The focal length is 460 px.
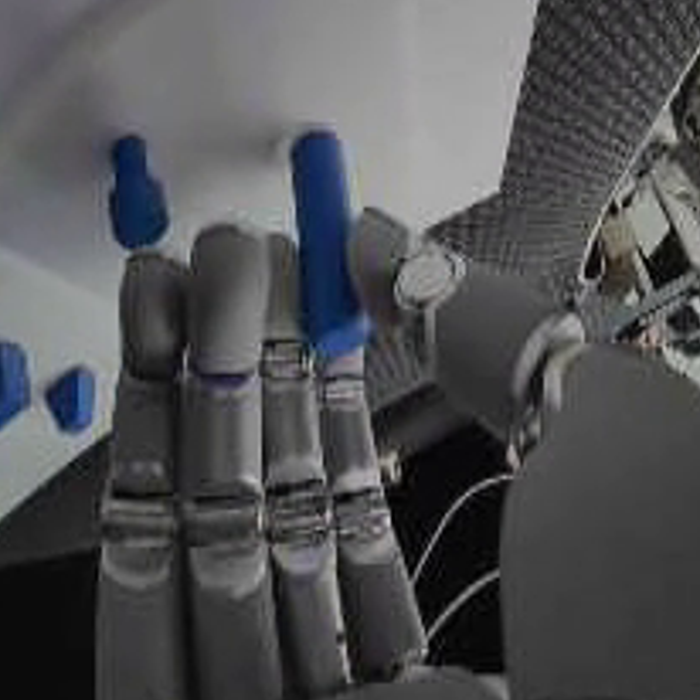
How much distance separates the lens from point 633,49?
0.16 m

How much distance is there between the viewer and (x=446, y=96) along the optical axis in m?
0.15

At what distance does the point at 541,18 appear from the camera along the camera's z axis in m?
0.13

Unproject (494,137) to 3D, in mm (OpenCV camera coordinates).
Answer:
(59, -73, 180)

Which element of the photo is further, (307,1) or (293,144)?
(293,144)

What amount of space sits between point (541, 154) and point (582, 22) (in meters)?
0.08

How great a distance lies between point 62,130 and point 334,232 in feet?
0.22

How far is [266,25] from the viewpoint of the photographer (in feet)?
0.31

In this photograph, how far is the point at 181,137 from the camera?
10.9 centimetres

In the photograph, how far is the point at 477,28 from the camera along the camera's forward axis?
12.4cm

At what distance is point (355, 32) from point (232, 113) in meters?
0.03

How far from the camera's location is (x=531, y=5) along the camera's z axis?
0.12 meters

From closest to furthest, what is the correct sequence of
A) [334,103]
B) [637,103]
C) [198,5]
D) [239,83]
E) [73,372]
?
[198,5], [239,83], [334,103], [73,372], [637,103]

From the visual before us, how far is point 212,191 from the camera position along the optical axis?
0.13 metres

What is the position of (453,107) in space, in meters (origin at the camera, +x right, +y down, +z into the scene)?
(0.035, -0.070, 0.152)

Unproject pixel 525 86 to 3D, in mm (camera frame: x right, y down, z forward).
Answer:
(66, -86, 163)

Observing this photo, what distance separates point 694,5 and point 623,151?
114 millimetres

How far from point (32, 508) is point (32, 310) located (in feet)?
0.72

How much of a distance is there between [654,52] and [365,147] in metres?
0.15

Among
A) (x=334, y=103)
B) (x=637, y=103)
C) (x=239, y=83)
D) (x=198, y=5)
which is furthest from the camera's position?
(x=637, y=103)

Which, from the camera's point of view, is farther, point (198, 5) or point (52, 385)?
point (52, 385)

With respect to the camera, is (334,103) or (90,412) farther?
(90,412)

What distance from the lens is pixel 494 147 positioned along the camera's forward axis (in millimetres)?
188
